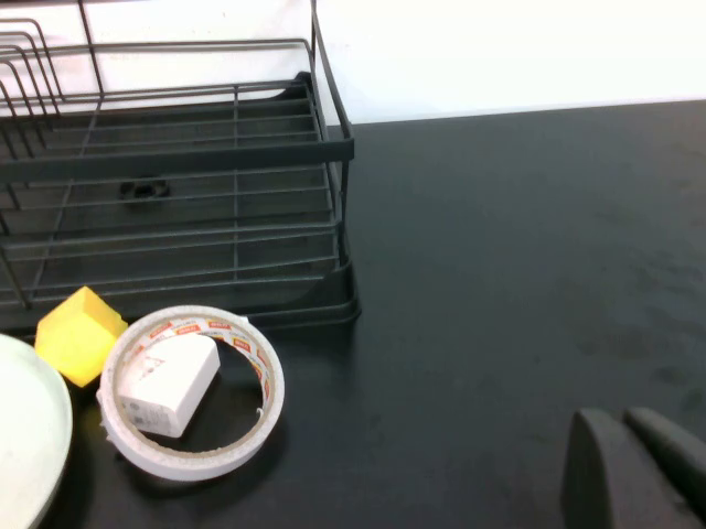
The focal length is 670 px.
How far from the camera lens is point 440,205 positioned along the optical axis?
0.562 metres

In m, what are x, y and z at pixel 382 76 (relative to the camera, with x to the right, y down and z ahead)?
(0.033, -0.210, 0.696)

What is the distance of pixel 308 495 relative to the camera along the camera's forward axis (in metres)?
0.360

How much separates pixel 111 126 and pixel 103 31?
0.292 ft

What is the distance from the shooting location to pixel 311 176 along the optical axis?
57.9 centimetres

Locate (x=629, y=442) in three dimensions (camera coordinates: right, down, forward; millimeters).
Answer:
(41, 24, 100)

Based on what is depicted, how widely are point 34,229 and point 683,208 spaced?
524 millimetres

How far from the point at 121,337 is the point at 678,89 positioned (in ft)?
2.196

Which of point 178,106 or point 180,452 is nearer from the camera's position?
point 180,452

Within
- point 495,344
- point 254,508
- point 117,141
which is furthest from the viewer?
point 117,141

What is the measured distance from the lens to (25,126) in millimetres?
634

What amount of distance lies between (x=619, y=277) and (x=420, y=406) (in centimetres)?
19.9

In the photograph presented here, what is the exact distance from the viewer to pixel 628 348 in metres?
0.446

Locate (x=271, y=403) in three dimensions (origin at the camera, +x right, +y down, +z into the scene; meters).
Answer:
(-0.044, 0.070, 0.375)

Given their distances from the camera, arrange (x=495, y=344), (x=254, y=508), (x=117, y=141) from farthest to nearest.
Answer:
(x=117, y=141), (x=495, y=344), (x=254, y=508)

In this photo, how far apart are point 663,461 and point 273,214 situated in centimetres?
45.4

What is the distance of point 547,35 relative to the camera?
27.37 inches

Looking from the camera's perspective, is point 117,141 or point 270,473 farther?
point 117,141

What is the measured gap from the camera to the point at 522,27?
0.686 m

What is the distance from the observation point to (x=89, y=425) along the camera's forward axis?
38.9cm

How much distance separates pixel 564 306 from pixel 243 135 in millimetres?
336

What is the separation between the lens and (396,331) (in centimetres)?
45.2
